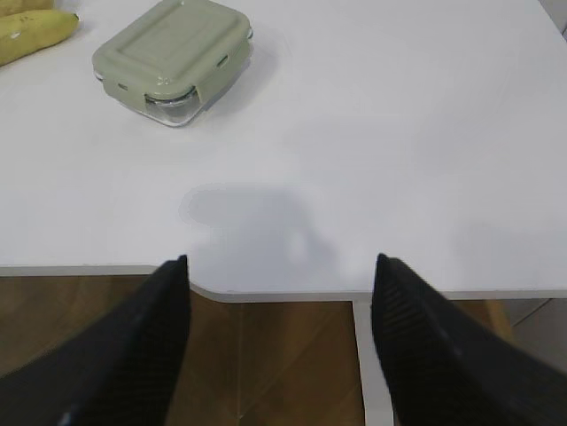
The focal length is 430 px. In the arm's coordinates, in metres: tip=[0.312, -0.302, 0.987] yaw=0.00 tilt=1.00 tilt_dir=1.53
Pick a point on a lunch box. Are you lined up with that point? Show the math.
Lunch box: pixel (171, 59)
Going straight down, the gripper lands at: (259, 397)
Offset right in the picture ≈ -0.082 m
Offset up in the picture ≈ 0.264 m
Picture right, in the arm's axes = (cos(yaw), sin(yaw)) = (cos(0.00), sin(0.00)) = (1.000, 0.000)
Picture up, in the arm's axes = (-sin(yaw), cos(yaw)) = (0.000, 1.000)
Move = offset right * picture right + offset up * picture up = -0.082 * (1.000, 0.000) + 0.264 * (0.000, 1.000) = (-0.082, 0.264) m
Goal = tip + move = (0.312, -0.302) + (-0.082, 0.264) = (0.230, -0.038) m
Distance to move = sqrt((-0.082)^2 + 0.264^2) = 0.276 m
Lined up (within 0.02 m)? 0.276 >= 0.02, so no
